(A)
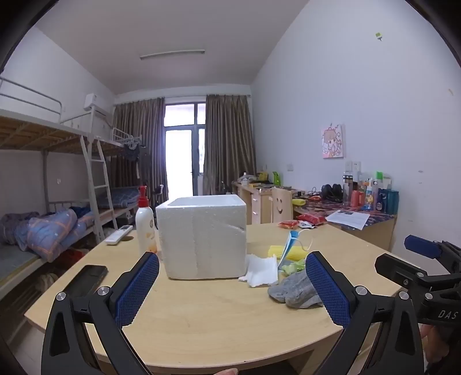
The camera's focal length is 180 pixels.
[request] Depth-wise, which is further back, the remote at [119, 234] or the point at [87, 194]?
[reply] point at [87, 194]
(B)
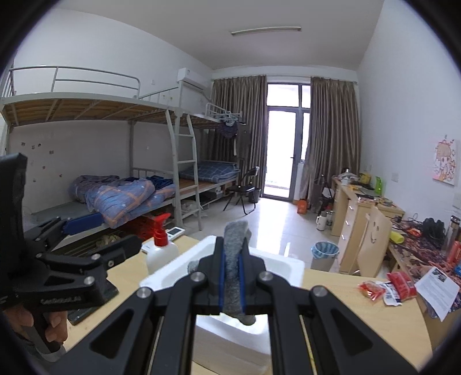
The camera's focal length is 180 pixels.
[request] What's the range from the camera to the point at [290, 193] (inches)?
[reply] 143.4
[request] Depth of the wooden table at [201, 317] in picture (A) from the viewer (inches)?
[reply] 9.6
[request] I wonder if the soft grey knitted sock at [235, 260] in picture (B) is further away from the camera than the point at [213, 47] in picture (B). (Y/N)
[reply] N.
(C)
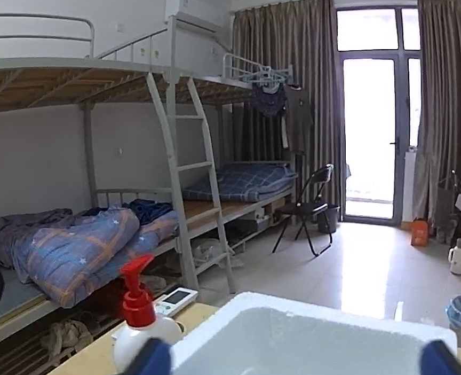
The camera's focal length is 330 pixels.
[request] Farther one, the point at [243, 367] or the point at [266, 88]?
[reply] point at [266, 88]
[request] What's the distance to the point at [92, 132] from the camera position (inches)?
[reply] 102.3
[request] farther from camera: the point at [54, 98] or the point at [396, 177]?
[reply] point at [396, 177]
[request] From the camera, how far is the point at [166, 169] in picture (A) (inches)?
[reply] 145.7
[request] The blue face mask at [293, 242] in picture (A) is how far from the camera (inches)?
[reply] 14.6
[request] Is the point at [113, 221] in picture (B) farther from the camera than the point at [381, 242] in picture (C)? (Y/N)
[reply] N.
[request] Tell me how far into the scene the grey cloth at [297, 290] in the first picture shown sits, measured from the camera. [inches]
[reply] 10.2
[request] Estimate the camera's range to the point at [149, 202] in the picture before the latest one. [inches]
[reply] 63.3
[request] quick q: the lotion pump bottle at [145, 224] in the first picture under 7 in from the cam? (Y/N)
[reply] N.
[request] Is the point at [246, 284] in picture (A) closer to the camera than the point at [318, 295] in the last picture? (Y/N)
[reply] Y.
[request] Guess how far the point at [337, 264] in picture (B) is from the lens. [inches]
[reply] 60.1
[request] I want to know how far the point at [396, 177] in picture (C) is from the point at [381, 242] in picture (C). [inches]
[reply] 32.7
